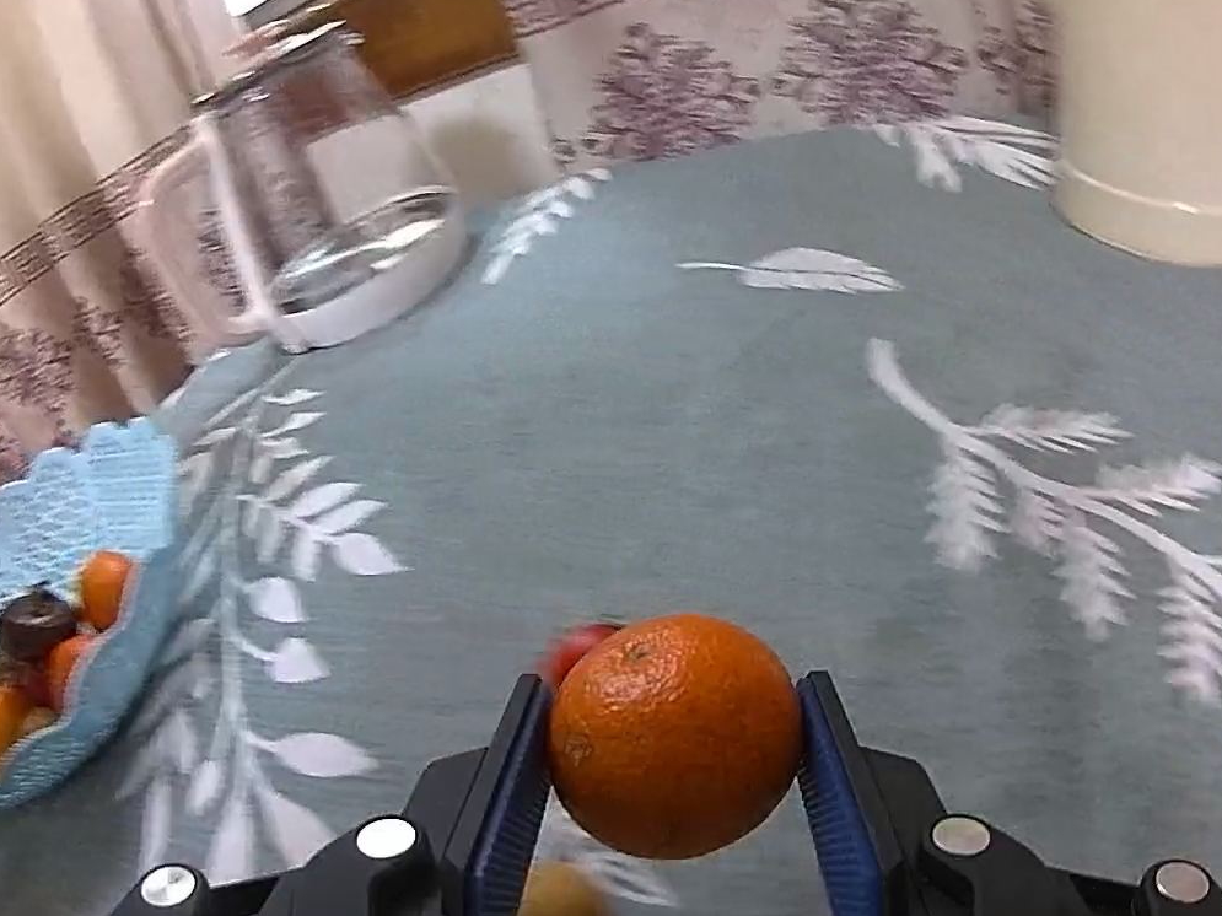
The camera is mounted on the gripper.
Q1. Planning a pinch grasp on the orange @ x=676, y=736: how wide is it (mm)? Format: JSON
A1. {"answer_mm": 37}

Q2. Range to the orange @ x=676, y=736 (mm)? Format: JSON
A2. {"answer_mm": 99}

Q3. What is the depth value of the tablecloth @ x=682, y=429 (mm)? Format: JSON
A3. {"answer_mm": 271}

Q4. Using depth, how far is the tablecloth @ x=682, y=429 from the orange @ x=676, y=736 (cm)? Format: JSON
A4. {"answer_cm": 18.1}

